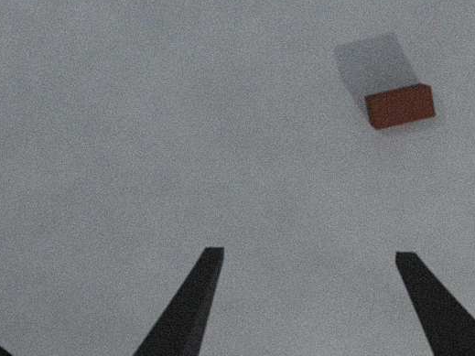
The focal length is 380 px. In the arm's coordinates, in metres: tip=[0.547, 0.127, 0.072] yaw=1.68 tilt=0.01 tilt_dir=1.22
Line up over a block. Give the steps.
Block: at (400, 106)
Where the gripper would land: (298, 156)
Offset right in the picture ≈ 0.064 m
Offset up in the picture ≈ 0.041 m
Picture right, in the arm's axes = (cos(yaw), sin(yaw)) = (cos(1.68), sin(1.68)) = (-0.109, 0.994)
Picture up, in the arm's axes = (-sin(yaw), cos(yaw)) = (-0.994, -0.109)
Move = offset right × picture right + offset up × picture up = 0.064 × (-0.109, 0.994) + 0.041 × (-0.994, -0.109) = (-0.048, 0.059) m
Goal = tip + move = (0.547, 0.127) + (-0.048, 0.059) = (0.499, 0.186) m
Distance to move = √((-0.048)² + 0.059²) = 0.076 m
Already lined up (within 0.02 m)? 0.076 ≥ 0.02, so no
